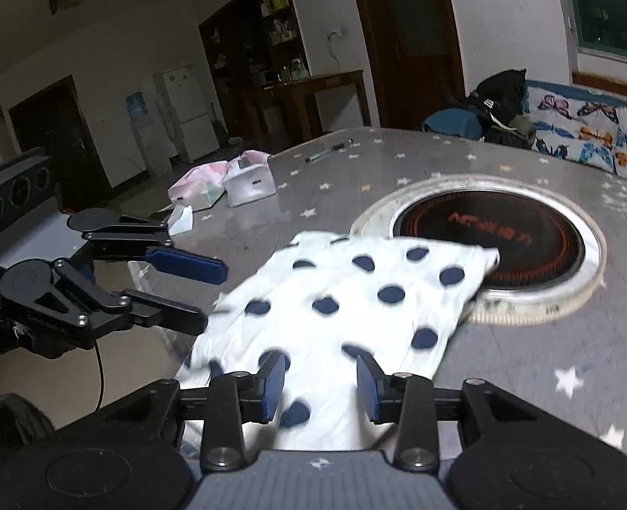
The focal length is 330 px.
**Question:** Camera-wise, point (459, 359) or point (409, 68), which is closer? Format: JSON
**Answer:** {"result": "point (459, 359)"}

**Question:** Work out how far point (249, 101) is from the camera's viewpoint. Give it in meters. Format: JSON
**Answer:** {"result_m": 2.81}

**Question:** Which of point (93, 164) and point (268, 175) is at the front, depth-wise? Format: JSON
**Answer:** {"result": "point (268, 175)"}

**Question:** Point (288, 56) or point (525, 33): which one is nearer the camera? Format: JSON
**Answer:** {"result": "point (525, 33)"}

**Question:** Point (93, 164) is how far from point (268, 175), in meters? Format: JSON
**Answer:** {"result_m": 4.59}

